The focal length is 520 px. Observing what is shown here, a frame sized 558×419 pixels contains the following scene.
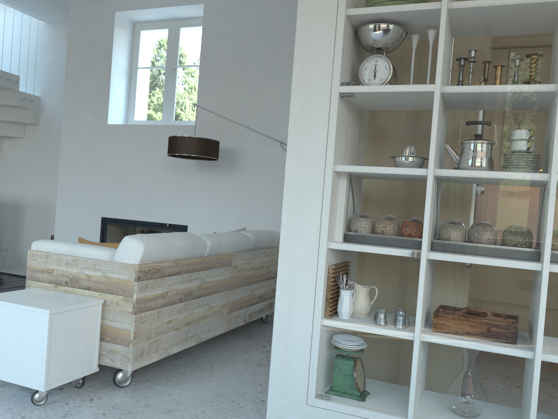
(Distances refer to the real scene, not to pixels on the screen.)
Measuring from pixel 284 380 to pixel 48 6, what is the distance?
18.6 feet

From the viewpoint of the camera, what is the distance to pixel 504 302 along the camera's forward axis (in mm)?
2014

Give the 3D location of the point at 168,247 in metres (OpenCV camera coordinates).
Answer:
(-0.65, 0.22, 3.01)

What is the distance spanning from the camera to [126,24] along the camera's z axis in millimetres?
5855

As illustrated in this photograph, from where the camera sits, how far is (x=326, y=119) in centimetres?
229

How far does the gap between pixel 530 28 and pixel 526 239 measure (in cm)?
81

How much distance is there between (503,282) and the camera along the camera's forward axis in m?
2.02

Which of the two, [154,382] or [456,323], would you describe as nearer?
[456,323]

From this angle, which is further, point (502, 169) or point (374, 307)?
point (374, 307)

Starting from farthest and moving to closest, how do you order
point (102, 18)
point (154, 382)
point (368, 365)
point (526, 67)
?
point (102, 18)
point (154, 382)
point (368, 365)
point (526, 67)

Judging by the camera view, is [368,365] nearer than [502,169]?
No

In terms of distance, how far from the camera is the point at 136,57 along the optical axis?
5.93m

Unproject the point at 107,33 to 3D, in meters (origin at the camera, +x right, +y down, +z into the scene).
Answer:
(-1.89, -1.94, 5.70)

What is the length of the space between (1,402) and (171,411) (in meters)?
0.84

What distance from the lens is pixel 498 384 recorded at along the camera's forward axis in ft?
6.61

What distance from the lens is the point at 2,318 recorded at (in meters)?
2.58

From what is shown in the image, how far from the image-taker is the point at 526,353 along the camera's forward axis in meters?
1.98

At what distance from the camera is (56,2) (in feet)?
19.7

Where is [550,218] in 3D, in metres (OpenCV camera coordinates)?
(1.02, 0.04, 1.95)

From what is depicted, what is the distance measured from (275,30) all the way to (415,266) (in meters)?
3.46

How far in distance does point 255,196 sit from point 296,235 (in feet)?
8.81

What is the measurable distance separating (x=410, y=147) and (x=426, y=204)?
0.25m

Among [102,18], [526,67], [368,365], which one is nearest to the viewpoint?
[526,67]
